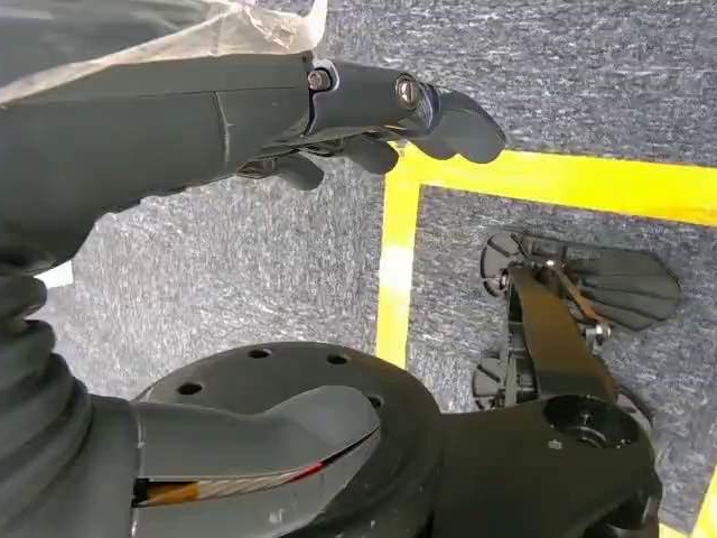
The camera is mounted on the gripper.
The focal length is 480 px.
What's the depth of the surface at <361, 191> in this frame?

approximately 82.6 centimetres

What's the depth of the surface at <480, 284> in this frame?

approximately 71.8 centimetres

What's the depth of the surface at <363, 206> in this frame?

approximately 83.1 centimetres

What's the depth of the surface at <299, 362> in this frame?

approximately 19.8 centimetres

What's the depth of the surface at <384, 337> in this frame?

approximately 86.1 centimetres

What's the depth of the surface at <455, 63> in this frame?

approximately 66.2 centimetres

